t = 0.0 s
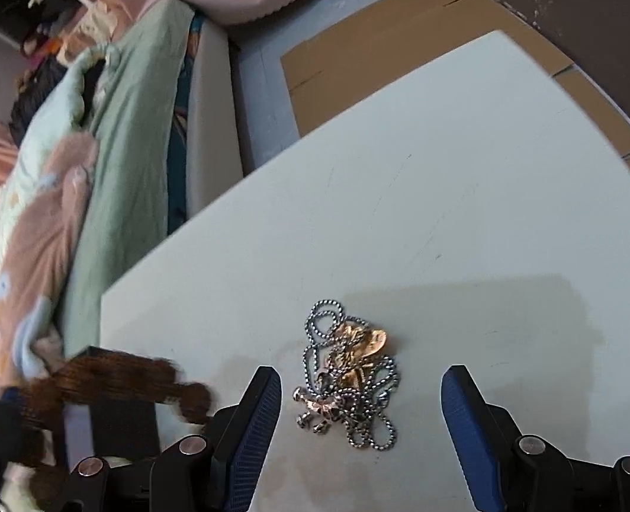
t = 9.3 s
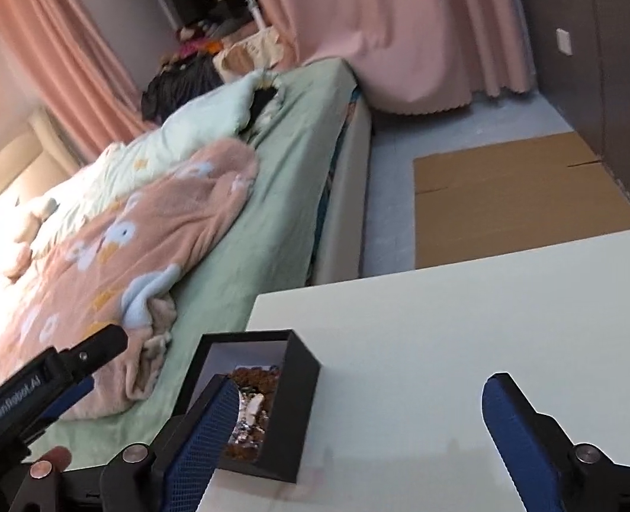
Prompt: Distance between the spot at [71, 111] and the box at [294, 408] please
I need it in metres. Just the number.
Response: 2.374

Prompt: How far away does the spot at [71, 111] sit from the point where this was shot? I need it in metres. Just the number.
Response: 1.777

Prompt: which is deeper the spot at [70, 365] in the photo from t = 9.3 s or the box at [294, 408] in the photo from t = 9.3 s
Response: box at [294, 408] in the photo from t = 9.3 s

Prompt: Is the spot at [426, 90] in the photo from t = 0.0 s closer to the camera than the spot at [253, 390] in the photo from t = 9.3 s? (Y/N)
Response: Y

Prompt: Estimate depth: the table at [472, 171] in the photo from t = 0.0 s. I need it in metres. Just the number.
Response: 0.167

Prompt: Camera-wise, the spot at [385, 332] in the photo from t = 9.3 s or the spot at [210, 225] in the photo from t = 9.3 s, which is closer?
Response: spot at [385, 332] in the photo from t = 9.3 s

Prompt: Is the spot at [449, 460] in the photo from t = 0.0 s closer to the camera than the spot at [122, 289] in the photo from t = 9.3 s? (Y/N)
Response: Y

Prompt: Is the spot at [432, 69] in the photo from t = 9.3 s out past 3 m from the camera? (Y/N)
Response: N

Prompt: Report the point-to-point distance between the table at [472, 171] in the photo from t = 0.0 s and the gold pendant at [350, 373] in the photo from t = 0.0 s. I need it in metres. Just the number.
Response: 0.116

